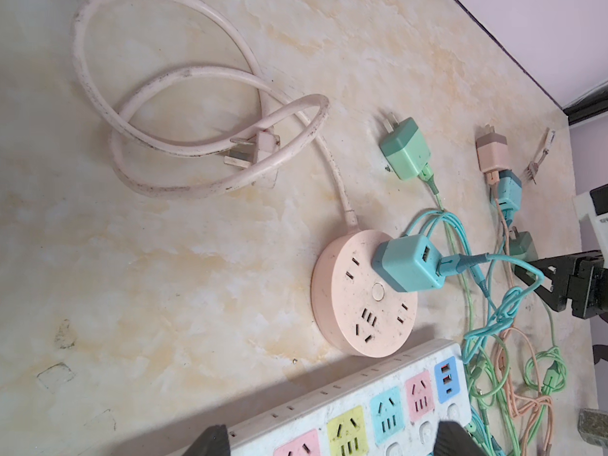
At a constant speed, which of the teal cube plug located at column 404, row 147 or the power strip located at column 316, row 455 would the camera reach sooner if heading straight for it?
The power strip.
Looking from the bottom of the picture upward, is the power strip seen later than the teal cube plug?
No.
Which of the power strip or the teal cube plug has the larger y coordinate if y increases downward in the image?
The power strip.
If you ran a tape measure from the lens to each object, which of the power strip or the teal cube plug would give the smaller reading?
The power strip.
